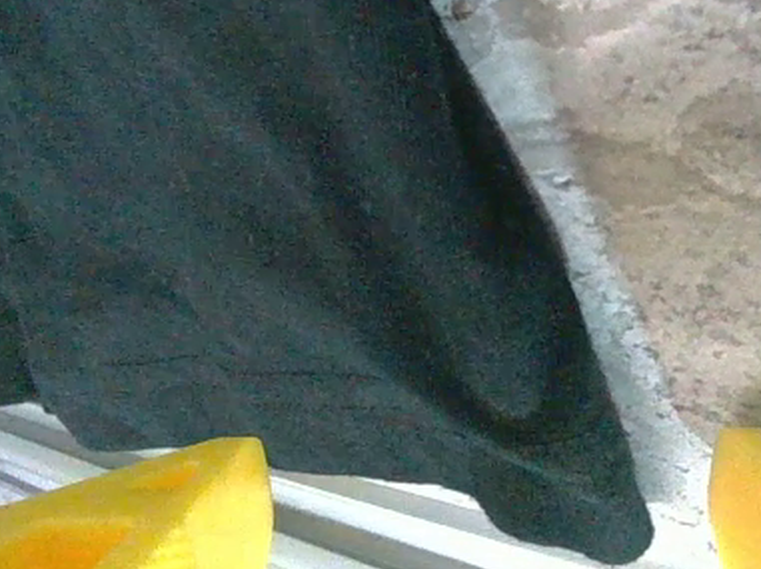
- the black fabric at <184, 184> in-plane TCP correction (cm): left 5.0 / up 1.5
